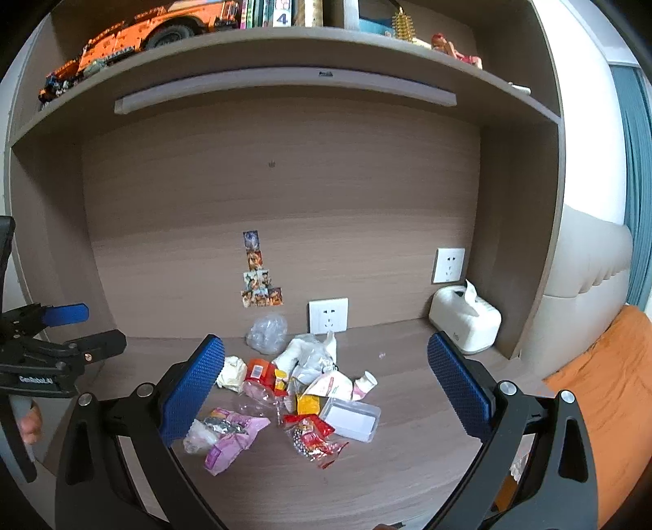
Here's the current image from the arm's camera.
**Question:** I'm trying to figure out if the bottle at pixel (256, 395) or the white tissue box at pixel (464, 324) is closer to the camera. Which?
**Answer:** The bottle

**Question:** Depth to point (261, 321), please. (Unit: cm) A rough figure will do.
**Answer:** 49 cm

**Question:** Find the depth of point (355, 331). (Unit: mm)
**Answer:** 559 mm

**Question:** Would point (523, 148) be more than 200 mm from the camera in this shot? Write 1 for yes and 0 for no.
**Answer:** 1

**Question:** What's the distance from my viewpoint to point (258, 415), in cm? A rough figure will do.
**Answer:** 34 cm

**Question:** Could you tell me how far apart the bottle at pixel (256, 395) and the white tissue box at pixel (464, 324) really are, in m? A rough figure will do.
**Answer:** 0.41 m

